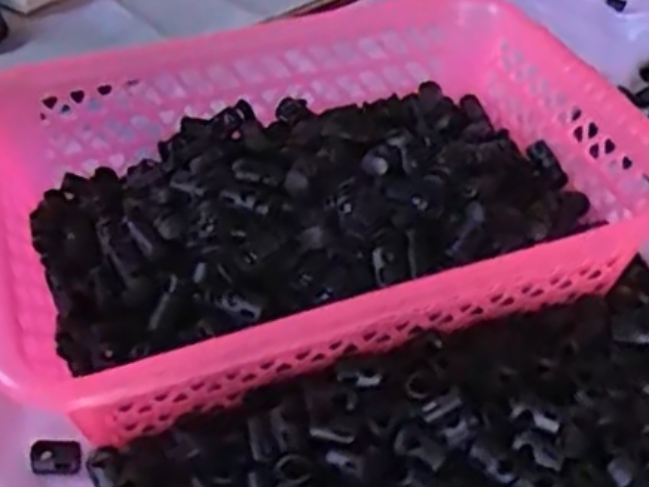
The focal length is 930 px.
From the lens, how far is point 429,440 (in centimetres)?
36.0

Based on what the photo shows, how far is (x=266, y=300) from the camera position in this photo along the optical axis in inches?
14.96

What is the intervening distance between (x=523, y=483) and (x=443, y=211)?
123 mm

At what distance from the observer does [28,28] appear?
2.054ft

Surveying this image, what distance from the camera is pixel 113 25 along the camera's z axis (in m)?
0.644

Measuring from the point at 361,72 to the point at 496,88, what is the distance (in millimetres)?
77

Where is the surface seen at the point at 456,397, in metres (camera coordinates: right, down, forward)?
(0.052, 0.060, 0.372)

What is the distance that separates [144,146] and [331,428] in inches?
8.03

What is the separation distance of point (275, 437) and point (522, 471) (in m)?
0.095

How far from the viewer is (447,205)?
426mm

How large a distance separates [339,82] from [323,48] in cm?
2.2

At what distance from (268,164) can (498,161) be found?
0.395ft

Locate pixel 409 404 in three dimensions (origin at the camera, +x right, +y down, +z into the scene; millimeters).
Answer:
(33, 63, 375)

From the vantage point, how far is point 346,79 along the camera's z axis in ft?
1.723

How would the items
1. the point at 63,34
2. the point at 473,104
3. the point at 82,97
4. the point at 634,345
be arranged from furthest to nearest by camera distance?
the point at 63,34, the point at 473,104, the point at 82,97, the point at 634,345

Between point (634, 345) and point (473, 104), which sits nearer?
point (634, 345)

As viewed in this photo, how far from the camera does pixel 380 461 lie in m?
0.365

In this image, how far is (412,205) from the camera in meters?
0.422

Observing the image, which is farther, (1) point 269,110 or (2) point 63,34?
(2) point 63,34

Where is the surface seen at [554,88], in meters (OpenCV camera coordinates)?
(0.120, -0.081, 0.485)

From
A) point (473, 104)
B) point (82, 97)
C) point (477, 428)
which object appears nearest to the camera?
point (477, 428)

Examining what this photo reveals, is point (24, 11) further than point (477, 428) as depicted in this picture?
Yes

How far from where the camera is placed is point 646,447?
384 millimetres
